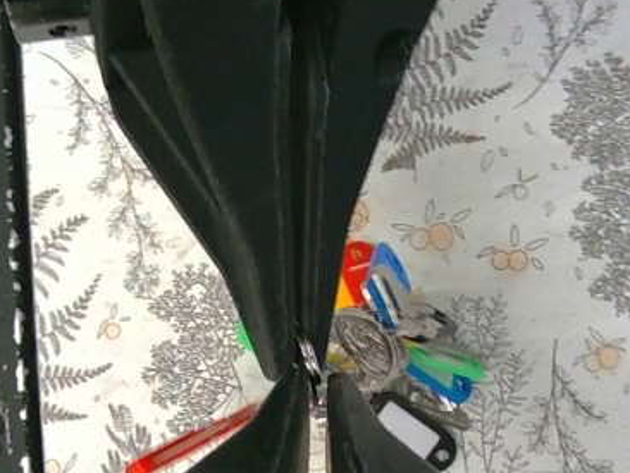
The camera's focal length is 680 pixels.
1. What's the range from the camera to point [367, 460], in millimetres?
About 90 millimetres from the camera.
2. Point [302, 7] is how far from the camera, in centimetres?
Approximately 11 centimetres.
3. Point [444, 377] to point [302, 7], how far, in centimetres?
Around 22 centimetres, point to point.
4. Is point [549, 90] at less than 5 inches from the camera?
no
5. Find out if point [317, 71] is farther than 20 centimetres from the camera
no
